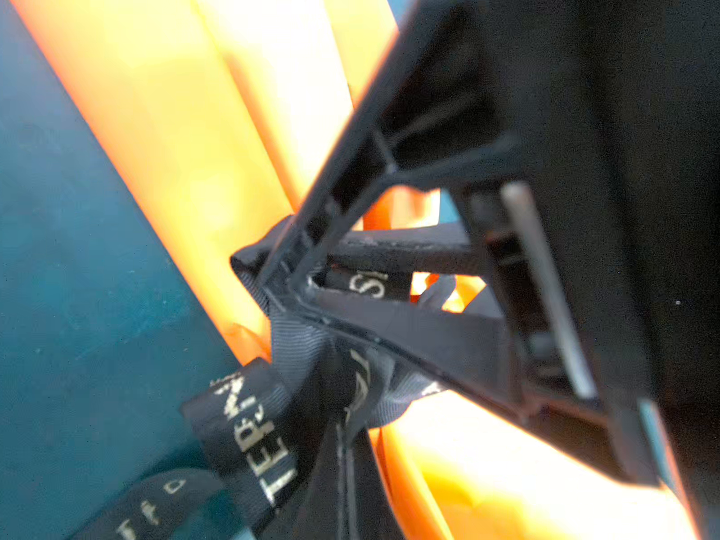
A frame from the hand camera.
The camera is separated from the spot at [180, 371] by 11.7 centimetres.
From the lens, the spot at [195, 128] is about 9.2 centimetres away.
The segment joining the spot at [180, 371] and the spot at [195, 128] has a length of 8.5 centimetres.
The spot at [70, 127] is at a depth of 12.4 centimetres.
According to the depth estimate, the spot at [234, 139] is 9.6 centimetres from the camera.
